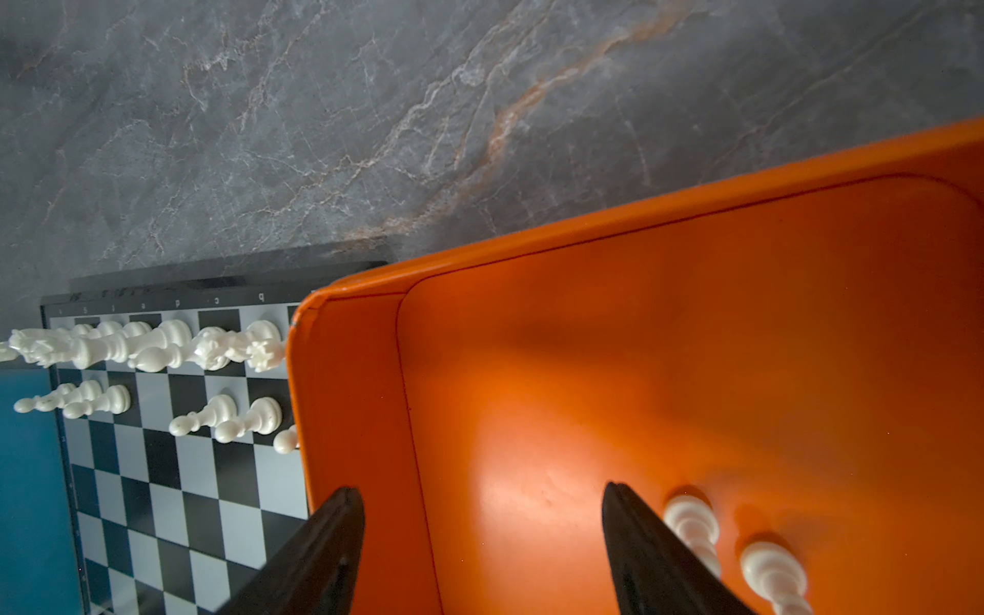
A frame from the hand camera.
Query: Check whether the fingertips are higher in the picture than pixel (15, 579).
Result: Yes
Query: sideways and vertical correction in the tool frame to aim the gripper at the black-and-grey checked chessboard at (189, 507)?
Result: 16.2 centimeters left, 9.4 centimeters down
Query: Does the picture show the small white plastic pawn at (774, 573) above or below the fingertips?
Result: Below
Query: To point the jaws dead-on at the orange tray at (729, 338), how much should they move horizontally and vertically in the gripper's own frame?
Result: 7.9 centimeters right, 3.1 centimeters up
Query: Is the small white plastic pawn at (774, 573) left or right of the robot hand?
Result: Right
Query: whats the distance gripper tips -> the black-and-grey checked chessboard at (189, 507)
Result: 19.9 centimeters
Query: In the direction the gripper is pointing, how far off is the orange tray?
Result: 2.9 centimeters
